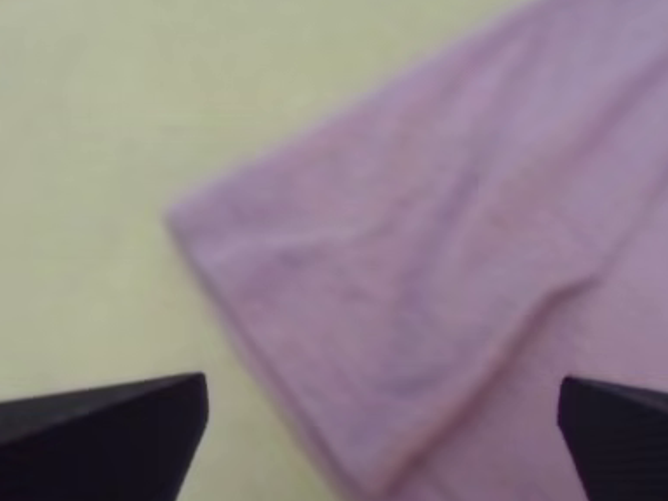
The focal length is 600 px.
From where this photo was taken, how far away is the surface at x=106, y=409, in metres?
The surface at x=106, y=409 sits about 0.074 metres away.
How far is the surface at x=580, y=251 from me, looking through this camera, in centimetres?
Somewhere near 21.4 centimetres.
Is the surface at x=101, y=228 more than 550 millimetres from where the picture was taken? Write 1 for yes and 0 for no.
0
